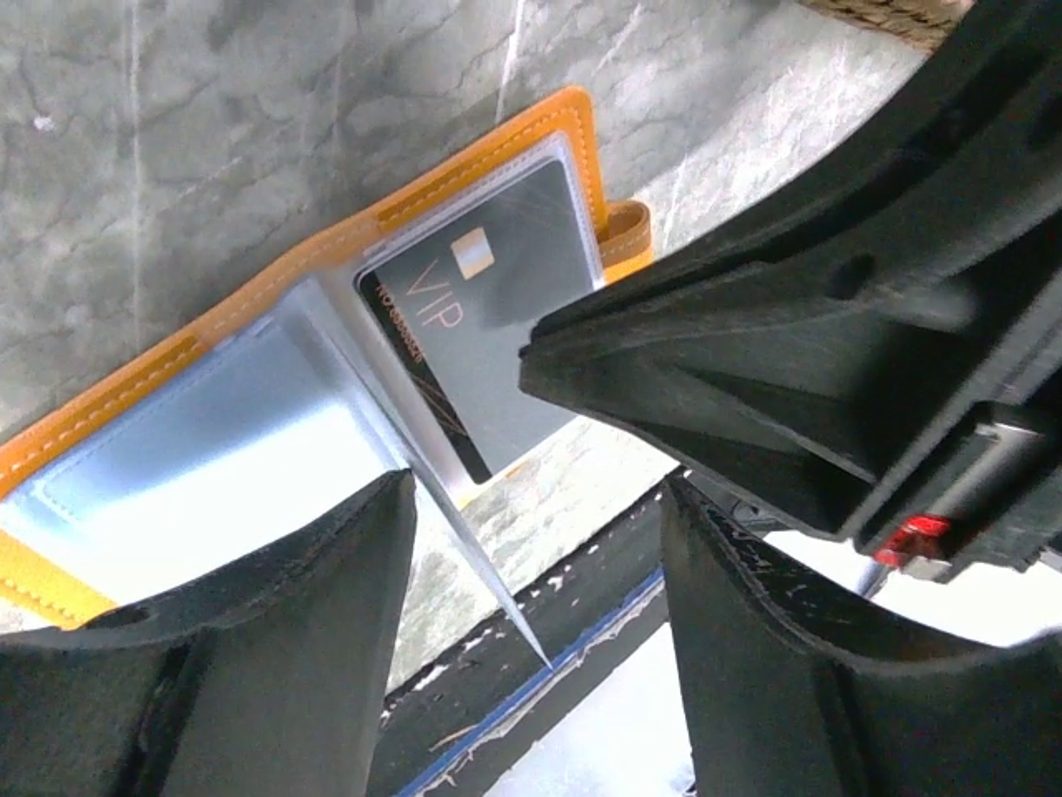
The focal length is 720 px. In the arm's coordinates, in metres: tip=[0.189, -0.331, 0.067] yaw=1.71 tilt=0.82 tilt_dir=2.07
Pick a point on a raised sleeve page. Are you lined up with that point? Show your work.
Raised sleeve page: at (414, 449)
Where the gripper would land, going straight down: (398, 386)
Offset right in the image ~ 0.002 m
Offset up in the image ~ -0.022 m
Image right, in the arm's axes = (cos(yaw), sin(yaw)) = (cos(1.71), sin(1.71)) = (-0.139, 0.990)
Image up, in the arm's axes = (-sin(yaw), cos(yaw)) = (-0.990, -0.139)
Move = offset right * image right + offset up * image up = 0.002 * (-0.139, 0.990) + (-0.022) * (-0.990, -0.139) = (0.022, 0.005) m
Goal = tip + move = (0.189, -0.331) + (0.022, 0.005) = (0.211, -0.326) m
Distance to move = sqrt(0.022**2 + 0.005**2) = 0.023 m
Lined up (within 0.02 m)? 0.023 >= 0.02, so no
